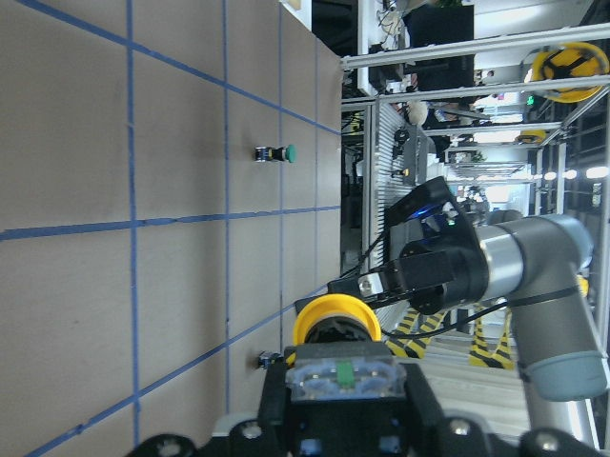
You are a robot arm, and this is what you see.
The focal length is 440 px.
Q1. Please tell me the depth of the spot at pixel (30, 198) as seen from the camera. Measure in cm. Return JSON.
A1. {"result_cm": 43.7}

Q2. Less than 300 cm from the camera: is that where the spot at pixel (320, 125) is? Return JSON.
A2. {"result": true}

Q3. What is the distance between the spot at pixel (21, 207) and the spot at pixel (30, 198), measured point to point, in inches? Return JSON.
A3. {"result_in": 0.5}

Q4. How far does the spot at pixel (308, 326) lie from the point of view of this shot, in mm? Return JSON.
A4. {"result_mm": 190}

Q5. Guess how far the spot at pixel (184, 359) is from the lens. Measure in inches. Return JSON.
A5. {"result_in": 25.3}

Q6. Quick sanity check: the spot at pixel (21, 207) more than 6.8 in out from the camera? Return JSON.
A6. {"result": true}

